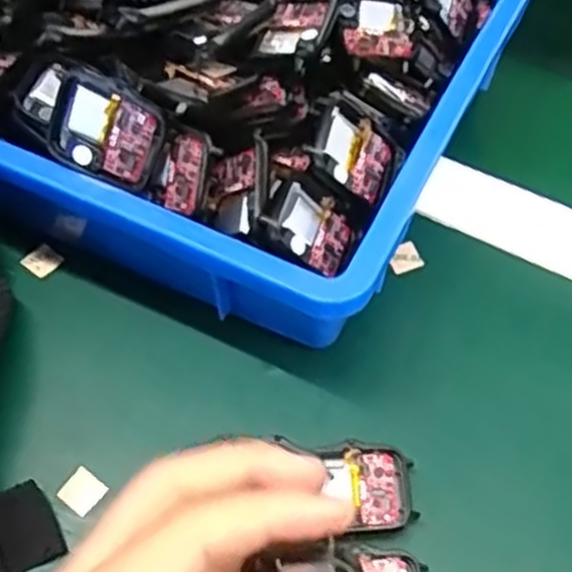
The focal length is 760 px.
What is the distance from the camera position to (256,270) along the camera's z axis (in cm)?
29.7

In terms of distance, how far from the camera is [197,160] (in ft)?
1.042

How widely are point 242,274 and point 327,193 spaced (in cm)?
5.4

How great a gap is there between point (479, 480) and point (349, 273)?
0.112 meters

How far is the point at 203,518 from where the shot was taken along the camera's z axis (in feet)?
0.634

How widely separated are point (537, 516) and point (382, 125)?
0.181 meters

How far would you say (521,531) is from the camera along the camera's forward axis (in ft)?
1.017

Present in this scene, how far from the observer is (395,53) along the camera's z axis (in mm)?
362

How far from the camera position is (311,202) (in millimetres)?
319

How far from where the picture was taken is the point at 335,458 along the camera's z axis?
1.007ft

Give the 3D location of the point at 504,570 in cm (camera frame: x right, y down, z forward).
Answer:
(9.0, 11.7, 29.9)

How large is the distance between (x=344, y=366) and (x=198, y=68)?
0.142 metres

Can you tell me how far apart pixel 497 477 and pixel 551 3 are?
0.916 m

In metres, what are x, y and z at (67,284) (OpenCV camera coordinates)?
(-0.103, 0.001, 0.370)

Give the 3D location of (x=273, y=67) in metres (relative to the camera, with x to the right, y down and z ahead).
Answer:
(-0.005, -0.091, 0.344)

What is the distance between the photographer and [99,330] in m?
0.353

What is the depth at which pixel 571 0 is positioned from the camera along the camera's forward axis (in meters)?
1.064
